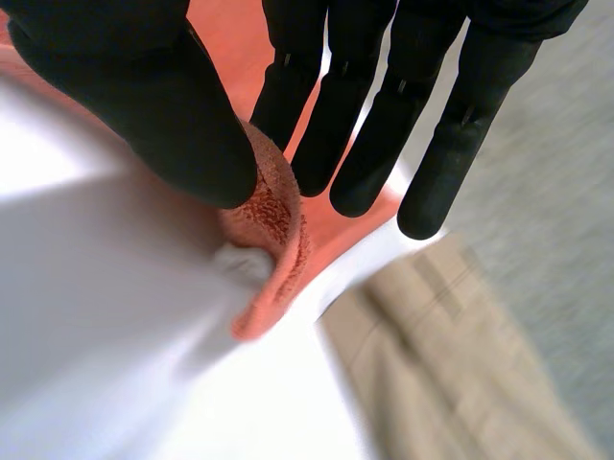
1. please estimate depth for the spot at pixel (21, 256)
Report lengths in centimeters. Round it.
about 14 centimeters
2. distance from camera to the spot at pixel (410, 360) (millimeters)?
about 227 millimeters
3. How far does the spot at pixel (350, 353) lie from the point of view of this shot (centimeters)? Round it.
about 23 centimeters
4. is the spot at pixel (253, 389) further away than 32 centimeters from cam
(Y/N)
N
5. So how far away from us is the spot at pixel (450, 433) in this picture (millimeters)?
about 216 millimeters
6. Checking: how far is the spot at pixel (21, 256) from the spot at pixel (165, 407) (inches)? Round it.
about 3 inches
